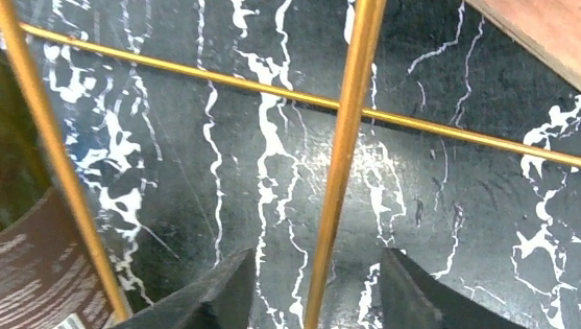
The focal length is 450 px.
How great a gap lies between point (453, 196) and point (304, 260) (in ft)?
0.306

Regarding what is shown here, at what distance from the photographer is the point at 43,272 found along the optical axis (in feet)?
0.500

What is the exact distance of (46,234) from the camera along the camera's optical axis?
0.149 meters

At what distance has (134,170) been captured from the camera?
290 mm

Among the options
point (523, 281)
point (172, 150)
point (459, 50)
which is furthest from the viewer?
point (172, 150)

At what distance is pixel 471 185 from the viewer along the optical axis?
0.248 metres

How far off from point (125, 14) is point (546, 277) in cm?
29.8

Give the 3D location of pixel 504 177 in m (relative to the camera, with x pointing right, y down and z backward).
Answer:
(0.120, 0.007, -0.245)

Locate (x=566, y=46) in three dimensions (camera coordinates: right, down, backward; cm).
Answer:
(14.7, -6.3, -23.4)

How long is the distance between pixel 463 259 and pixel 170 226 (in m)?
0.175

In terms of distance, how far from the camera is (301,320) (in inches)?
10.22

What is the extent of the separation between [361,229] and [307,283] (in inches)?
1.77

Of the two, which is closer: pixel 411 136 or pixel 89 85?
pixel 411 136

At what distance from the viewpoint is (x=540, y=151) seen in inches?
8.93

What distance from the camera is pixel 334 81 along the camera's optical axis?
0.270 metres

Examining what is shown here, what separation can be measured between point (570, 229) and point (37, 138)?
0.251m

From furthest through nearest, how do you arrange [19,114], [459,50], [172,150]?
1. [172,150]
2. [459,50]
3. [19,114]

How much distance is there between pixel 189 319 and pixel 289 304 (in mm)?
184

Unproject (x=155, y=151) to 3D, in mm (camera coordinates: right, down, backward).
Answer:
(-83, -7, -288)

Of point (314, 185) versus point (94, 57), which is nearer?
point (314, 185)

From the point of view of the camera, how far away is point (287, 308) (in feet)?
0.859

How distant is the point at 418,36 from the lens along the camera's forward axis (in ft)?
0.861
